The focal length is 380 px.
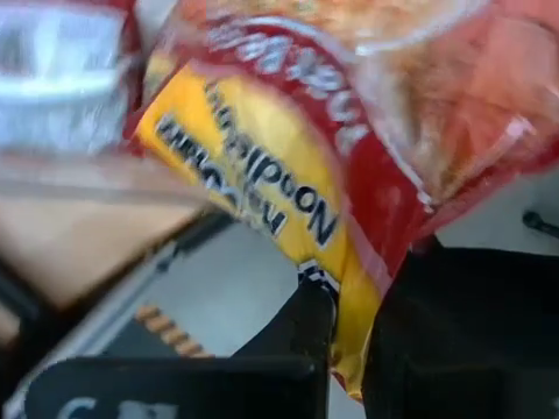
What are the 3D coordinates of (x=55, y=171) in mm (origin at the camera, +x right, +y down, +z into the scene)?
(-170, -29, 296)

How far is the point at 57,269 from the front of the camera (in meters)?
0.32

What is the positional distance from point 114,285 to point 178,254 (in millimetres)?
61

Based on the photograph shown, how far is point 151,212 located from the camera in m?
0.32

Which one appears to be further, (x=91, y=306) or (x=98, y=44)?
(x=91, y=306)

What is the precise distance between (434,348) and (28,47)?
26.1cm

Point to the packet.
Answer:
[311,129]

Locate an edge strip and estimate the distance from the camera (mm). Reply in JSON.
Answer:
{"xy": [356, 305], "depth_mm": 84}

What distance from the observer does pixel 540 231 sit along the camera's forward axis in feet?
4.39

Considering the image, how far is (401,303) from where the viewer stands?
0.257ft

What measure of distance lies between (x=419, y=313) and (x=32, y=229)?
0.32m

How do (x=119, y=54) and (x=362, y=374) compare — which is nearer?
(x=362, y=374)

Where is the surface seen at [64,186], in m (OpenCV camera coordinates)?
(-0.168, -0.018, 0.305)

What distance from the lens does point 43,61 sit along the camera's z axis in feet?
0.74

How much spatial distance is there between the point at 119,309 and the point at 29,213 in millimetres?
105

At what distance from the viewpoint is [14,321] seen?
0.30 m

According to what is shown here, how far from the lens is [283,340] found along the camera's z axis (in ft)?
0.21

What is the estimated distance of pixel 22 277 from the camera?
313mm
